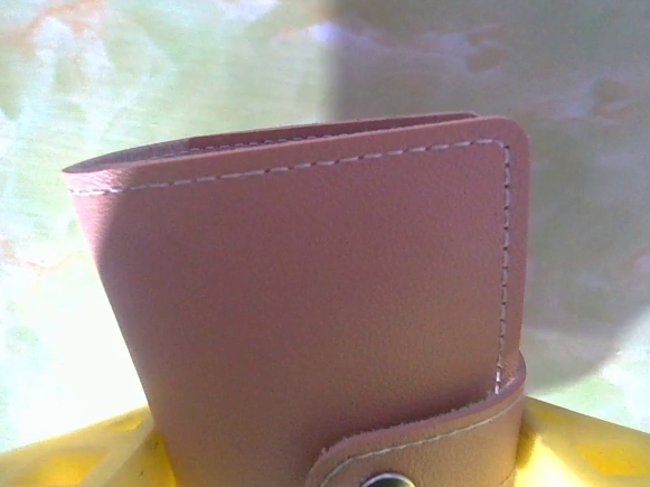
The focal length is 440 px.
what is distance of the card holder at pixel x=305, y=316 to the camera The card holder at pixel x=305, y=316 sits about 6.7 cm away.
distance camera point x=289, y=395 Its depth is about 7.0 cm.
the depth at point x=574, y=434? 7.0 cm or so.
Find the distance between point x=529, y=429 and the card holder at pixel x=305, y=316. 4.4 cm or so.
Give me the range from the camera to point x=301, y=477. That's 7.4 cm.
